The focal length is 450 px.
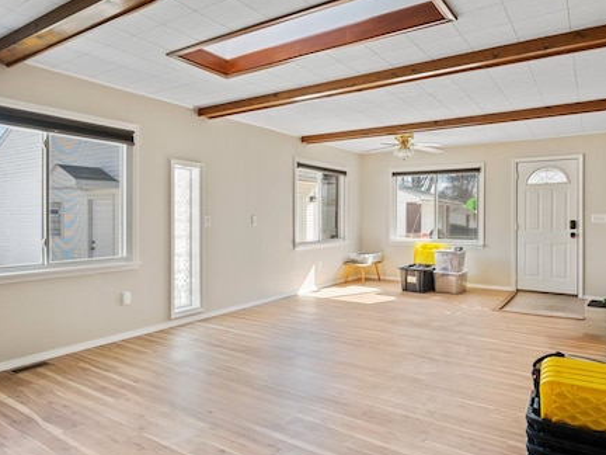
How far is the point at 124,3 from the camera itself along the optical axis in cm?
250

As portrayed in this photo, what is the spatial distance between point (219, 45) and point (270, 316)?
3138 millimetres

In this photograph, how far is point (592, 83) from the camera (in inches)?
167

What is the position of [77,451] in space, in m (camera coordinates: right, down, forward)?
(-1.19, 1.18, 2.38)

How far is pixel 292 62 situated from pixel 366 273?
576 centimetres

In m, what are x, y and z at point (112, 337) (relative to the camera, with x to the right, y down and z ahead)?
(-1.85, 1.07, 4.39)

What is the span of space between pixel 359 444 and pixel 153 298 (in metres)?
3.04

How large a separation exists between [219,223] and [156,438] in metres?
3.31

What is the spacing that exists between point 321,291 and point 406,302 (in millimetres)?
1497

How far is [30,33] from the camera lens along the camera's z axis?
9.59 feet

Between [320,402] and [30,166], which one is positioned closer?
[320,402]

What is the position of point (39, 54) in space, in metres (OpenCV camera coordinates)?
(-1.90, -1.25, 3.25)

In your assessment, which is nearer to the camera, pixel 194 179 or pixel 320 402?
pixel 320 402

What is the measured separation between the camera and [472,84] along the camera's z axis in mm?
4311

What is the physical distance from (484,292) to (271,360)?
4.65m

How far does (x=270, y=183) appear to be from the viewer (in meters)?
6.44

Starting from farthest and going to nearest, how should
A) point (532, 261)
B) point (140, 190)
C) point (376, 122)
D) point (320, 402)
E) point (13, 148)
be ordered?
point (532, 261) → point (376, 122) → point (140, 190) → point (13, 148) → point (320, 402)

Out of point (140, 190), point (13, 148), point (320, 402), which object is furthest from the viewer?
point (140, 190)

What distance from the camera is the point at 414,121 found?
5971 millimetres

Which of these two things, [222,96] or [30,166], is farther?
[222,96]

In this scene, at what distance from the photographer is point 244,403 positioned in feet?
9.79

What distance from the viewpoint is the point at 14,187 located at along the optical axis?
3722mm

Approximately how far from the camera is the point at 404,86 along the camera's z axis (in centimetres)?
436
